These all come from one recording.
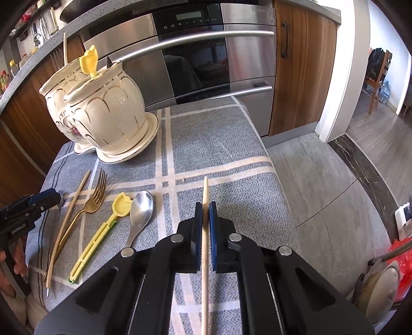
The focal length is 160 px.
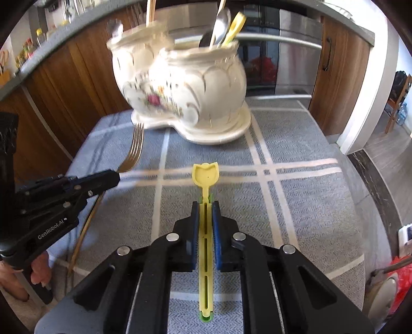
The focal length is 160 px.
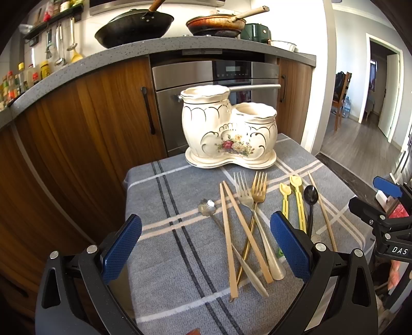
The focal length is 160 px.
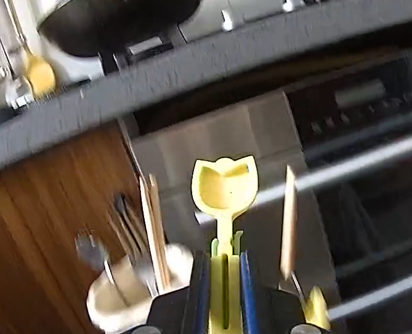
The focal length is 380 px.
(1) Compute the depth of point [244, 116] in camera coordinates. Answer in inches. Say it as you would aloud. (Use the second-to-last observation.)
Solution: Nine inches.
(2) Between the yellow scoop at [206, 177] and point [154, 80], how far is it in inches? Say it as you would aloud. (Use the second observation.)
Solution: Five inches.
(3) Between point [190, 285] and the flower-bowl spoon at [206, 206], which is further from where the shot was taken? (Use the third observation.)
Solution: The flower-bowl spoon at [206, 206].
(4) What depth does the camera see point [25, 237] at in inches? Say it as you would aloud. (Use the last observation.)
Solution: Nineteen inches.
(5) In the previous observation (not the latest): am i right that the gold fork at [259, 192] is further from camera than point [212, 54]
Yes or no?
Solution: No.
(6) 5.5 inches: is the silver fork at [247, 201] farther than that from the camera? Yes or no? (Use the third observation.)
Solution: Yes.
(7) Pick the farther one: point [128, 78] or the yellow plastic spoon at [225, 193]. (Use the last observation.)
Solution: Point [128, 78].
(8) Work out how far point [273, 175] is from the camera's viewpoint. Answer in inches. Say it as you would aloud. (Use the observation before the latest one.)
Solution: Twelve inches.
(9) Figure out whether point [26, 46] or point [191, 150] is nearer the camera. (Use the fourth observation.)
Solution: Point [191, 150].
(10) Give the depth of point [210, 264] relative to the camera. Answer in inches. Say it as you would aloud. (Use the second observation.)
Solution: Four inches.
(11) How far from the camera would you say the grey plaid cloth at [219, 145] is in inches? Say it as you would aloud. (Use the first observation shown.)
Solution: Seven inches.
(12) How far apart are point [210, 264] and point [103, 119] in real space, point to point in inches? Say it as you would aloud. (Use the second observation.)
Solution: Fourteen inches.
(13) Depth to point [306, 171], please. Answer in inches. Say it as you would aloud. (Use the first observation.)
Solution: Twenty-eight inches.
